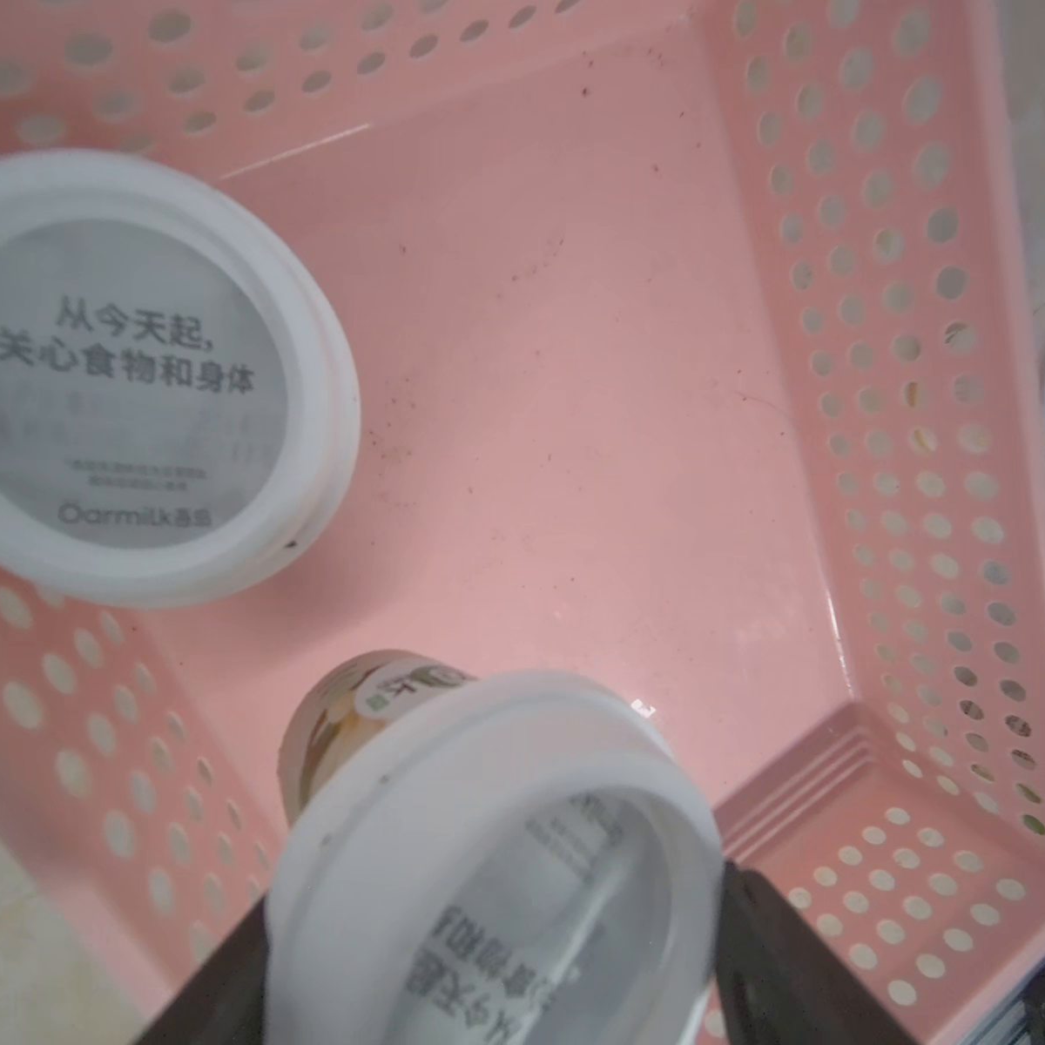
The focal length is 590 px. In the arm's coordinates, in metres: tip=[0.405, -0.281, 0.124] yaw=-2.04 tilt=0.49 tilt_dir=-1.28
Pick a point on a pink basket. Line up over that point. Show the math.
Pink basket: pixel (653, 233)
Where the gripper would land: (389, 673)
Error right in the picture ≈ 0.093 m
Error up in the picture ≈ 0.133 m
Picture right, in the arm's axes = (cos(yaw), sin(yaw)) = (cos(-2.04), sin(-2.04)) = (-0.452, -0.892)
Picture up, in the arm's axes = (-sin(yaw), cos(yaw)) = (0.892, -0.452)
Move = error right · picture right + error up · picture up = 0.093 · (-0.452, -0.892) + 0.133 · (0.892, -0.452) = (0.077, -0.143) m
New position = tip + move = (0.405, -0.281) + (0.077, -0.143) = (0.482, -0.424) m
Distance to move = √(0.077² + (-0.143)²) = 0.162 m
Already lined up (within 0.02 m)? 0.162 ≥ 0.02, so no
